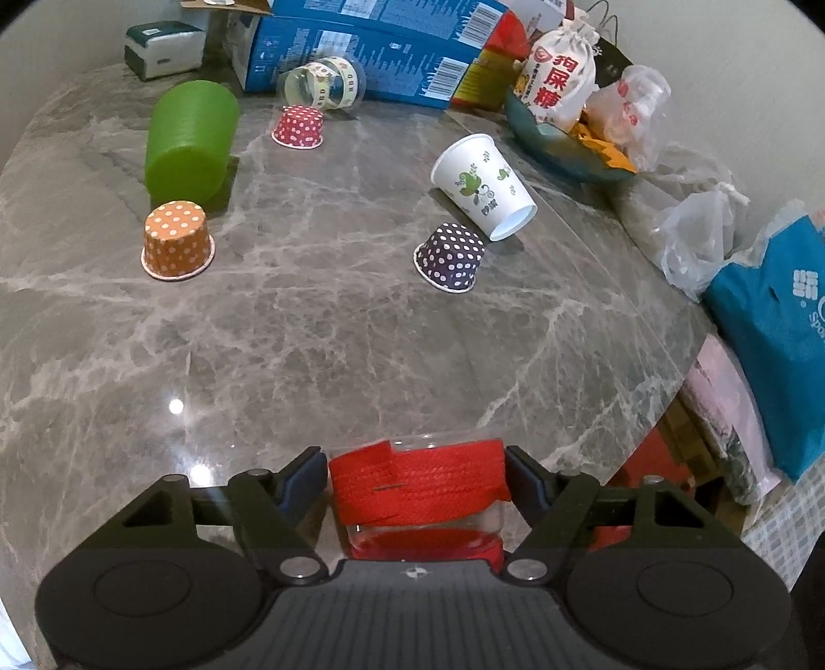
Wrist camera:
> To wedge a folded napkin into the gap between the navy dotted cup at pixel (448, 259) and the orange dotted cup at pixel (179, 245), which side of the orange dotted cup at pixel (179, 245) should it go against, from the camera's view: left or right?
Right
> If a curtain were drawn across the photo starting from the left edge, would the orange dotted cup at pixel (179, 245) be hidden before the centre is?
Yes
> Someone says the orange dotted cup at pixel (179, 245) is nearer to the camera than the white printed paper cup at pixel (474, 173). Are they right?
Yes
